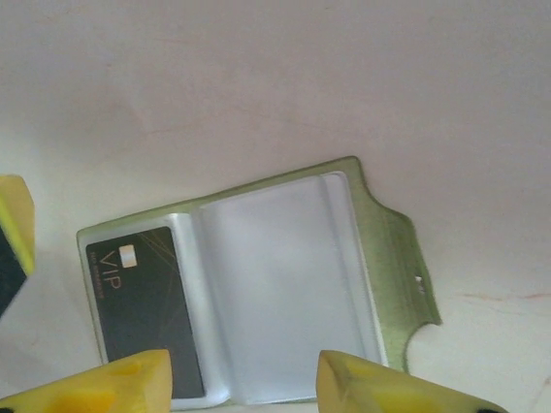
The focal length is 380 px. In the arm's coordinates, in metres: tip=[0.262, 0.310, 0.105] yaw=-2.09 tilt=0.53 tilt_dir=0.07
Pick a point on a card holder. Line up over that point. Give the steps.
Card holder: pixel (279, 282)
Going straight down, the gripper lands at: (300, 300)
Gap right in the picture ≈ -0.009 m
Gap up in the picture ≈ 0.008 m
Picture right, in the arm's axes = (cos(yaw), sin(yaw)) = (cos(-2.09), sin(-2.09)) = (-0.496, -0.868)
Picture up, in the arm's axes = (-sin(yaw), cos(yaw)) = (0.868, -0.496)
Move = gap right * picture right + gap up * picture up = -0.009 * (-0.496, -0.868) + 0.008 * (0.868, -0.496) = (0.011, 0.004) m
New position = tip + move = (0.262, 0.310) + (0.011, 0.004) = (0.273, 0.314) m
Distance to move = sqrt(0.011^2 + 0.004^2) = 0.012 m
Already lined up (within 0.02 m)? 0.012 < 0.02, so yes
